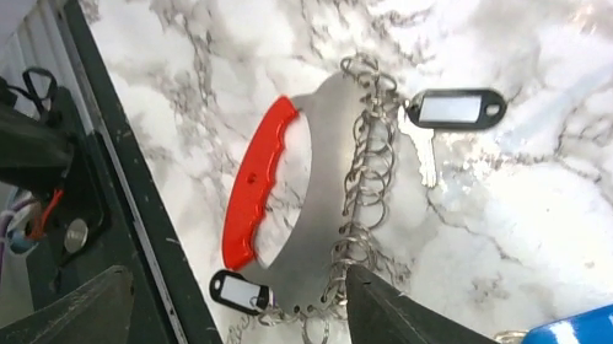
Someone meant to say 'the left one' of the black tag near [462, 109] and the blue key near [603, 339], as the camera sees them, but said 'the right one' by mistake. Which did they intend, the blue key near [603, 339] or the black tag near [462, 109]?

The black tag

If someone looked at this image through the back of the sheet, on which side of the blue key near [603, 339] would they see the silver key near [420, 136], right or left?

Right

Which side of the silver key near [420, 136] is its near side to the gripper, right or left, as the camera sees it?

Left

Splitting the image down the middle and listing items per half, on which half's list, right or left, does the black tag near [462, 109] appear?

Right

